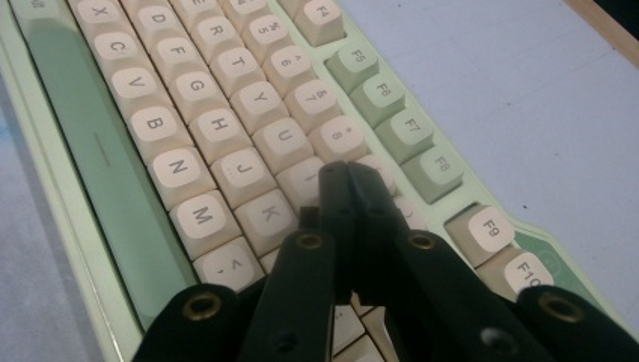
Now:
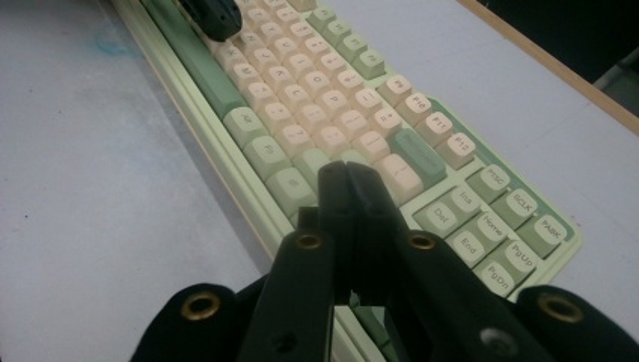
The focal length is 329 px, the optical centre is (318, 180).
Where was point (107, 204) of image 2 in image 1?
out of view
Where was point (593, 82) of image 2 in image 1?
out of view
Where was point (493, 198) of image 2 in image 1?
out of view
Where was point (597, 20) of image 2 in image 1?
out of view
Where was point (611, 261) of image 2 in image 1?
out of view
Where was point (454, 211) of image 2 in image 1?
out of view
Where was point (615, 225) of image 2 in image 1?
out of view
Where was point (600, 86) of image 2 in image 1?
out of view
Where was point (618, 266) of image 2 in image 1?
out of view
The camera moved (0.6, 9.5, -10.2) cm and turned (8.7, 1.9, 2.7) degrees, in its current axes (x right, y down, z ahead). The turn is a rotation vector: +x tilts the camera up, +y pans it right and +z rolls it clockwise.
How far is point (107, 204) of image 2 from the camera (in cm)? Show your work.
Same point in image 1: out of view, so can't triangulate
Estimated depth ≈ 16.2 cm
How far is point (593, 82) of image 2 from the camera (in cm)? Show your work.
Same point in image 1: out of view, so can't triangulate
Estimated depth ≈ 135.4 cm
